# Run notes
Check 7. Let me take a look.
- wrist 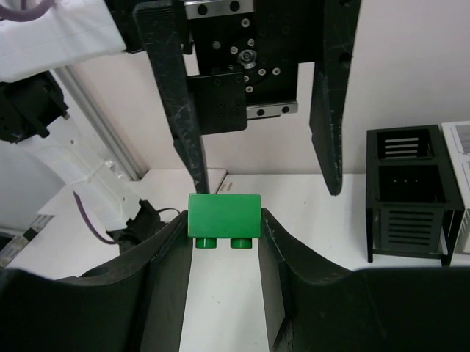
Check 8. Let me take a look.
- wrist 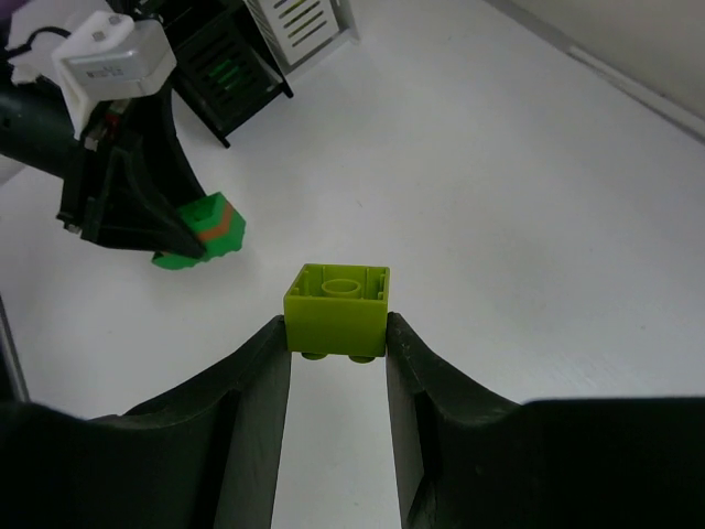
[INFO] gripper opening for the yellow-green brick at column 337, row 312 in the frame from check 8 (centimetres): 3.2
